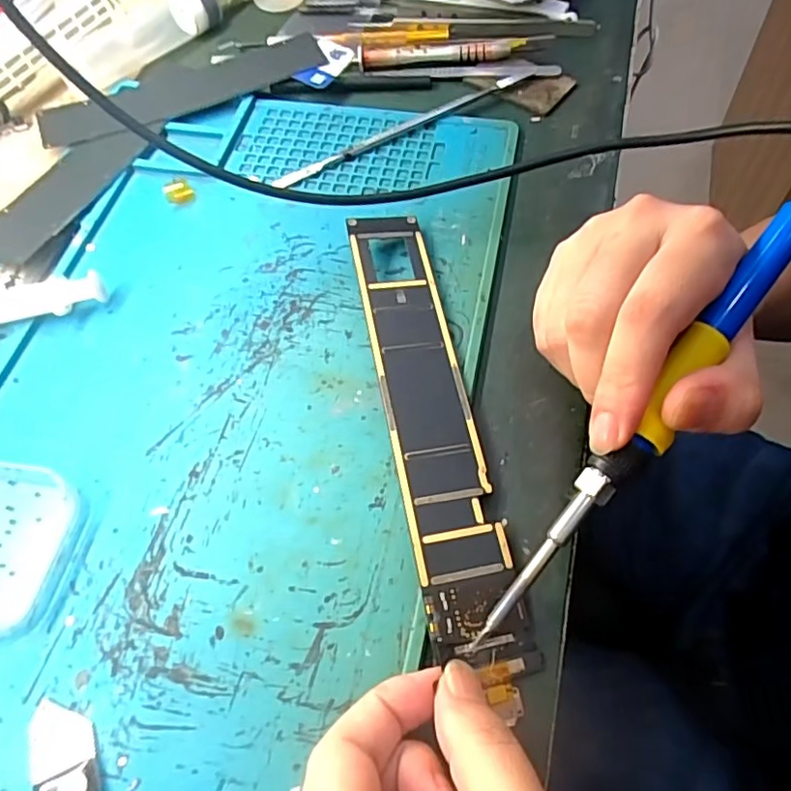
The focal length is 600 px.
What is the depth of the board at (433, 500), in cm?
24.8
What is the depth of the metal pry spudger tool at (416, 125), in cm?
34.0
